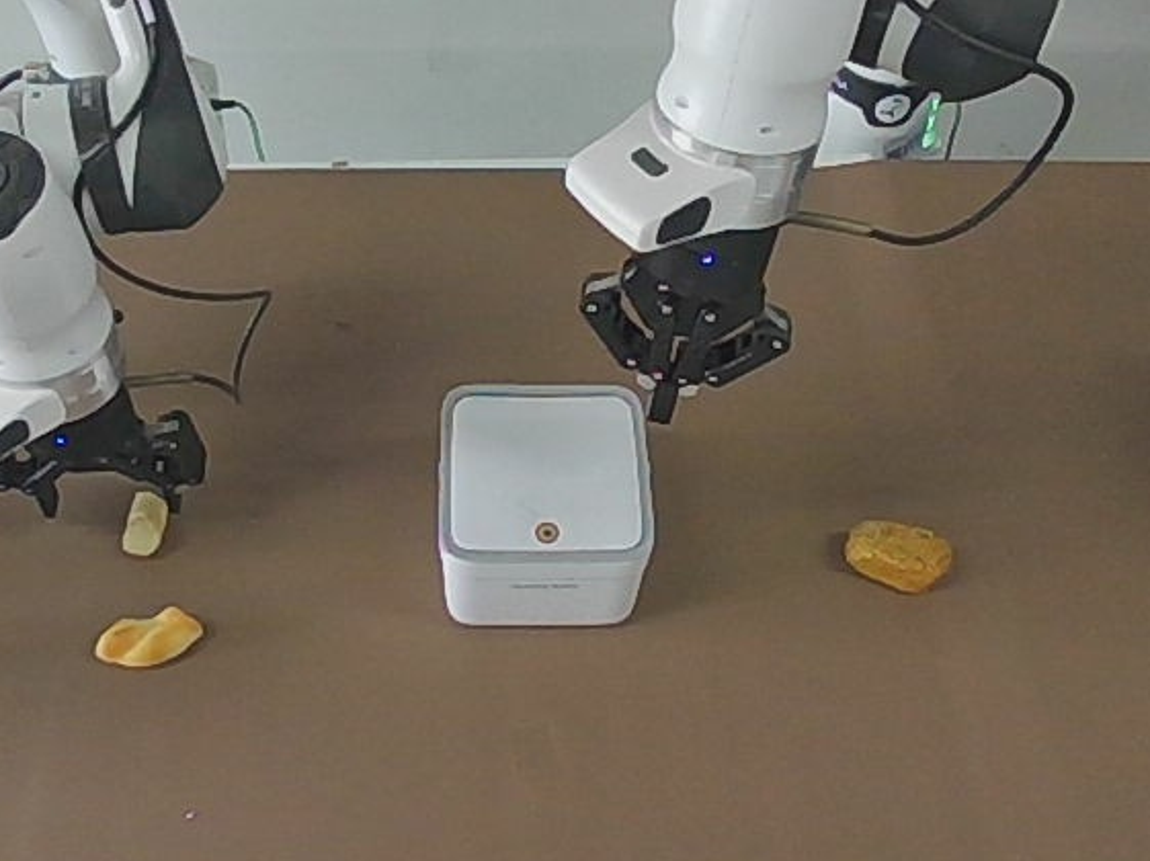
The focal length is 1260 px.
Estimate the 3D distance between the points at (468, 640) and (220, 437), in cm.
27.9
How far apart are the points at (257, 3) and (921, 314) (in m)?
1.134
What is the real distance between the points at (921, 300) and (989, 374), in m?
0.093
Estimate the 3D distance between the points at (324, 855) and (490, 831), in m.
0.114
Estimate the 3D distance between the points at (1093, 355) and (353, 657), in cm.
69.6
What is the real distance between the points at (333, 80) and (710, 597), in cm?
124.6
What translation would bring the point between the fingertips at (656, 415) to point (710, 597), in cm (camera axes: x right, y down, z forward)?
6.1, 14.2, 16.6
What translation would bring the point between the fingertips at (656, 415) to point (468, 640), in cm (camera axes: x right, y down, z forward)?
-12.5, 17.0, 14.0
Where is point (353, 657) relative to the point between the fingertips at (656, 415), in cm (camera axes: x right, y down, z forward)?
-21.1, 18.2, 13.5
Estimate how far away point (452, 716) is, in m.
0.913
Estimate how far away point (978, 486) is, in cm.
103.1
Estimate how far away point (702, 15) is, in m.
0.583
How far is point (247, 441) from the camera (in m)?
1.049
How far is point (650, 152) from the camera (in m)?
0.634
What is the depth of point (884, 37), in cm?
63.2
